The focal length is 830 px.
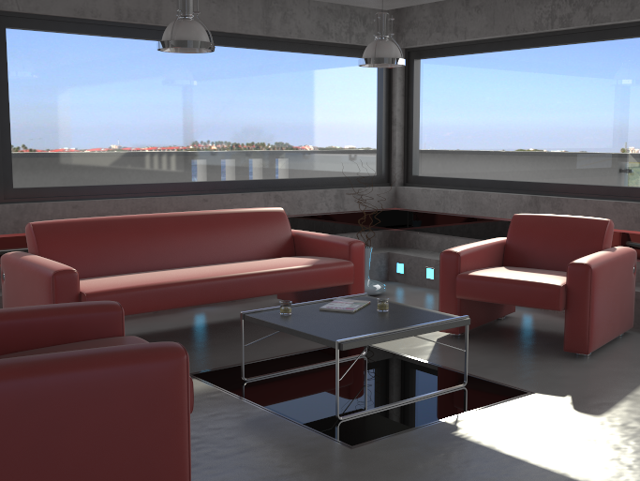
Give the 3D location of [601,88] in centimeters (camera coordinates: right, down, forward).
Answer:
(247, -134, 726)

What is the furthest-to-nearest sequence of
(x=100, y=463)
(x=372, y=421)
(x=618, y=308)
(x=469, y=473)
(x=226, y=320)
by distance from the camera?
(x=226, y=320) → (x=618, y=308) → (x=372, y=421) → (x=469, y=473) → (x=100, y=463)

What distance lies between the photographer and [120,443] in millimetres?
3192

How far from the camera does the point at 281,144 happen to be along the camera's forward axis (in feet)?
27.4

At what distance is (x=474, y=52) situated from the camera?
8296mm

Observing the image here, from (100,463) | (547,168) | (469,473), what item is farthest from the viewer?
(547,168)

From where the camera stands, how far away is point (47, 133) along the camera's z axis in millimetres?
6901

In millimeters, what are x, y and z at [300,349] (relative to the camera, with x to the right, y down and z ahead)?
(-139, 773, 5913)

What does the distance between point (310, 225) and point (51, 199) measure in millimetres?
2650

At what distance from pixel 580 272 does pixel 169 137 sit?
3897 mm

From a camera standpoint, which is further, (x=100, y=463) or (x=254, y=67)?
(x=254, y=67)

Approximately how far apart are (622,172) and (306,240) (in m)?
2.80

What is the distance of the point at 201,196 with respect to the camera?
7675mm

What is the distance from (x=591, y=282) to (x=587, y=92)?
2511 mm

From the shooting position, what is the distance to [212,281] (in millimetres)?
5854

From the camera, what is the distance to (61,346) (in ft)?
13.0

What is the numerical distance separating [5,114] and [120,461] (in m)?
4.25

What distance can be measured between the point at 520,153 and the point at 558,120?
20.6 inches

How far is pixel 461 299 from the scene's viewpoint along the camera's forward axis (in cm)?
616

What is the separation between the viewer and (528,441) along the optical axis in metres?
4.10

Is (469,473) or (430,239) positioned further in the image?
(430,239)

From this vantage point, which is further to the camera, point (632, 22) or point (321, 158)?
point (321, 158)

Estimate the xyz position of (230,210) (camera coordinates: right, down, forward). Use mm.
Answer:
(-757, -253, 7029)
